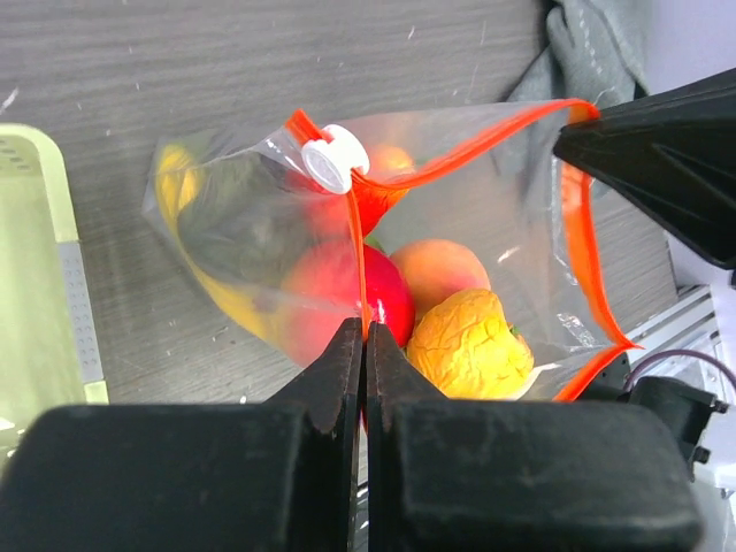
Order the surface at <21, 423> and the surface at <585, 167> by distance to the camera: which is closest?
the surface at <585, 167>

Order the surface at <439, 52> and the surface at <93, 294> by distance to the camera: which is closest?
the surface at <93, 294>

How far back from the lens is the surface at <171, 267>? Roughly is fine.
0.35 meters

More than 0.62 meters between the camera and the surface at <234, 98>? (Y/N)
N

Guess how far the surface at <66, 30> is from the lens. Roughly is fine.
0.32 meters

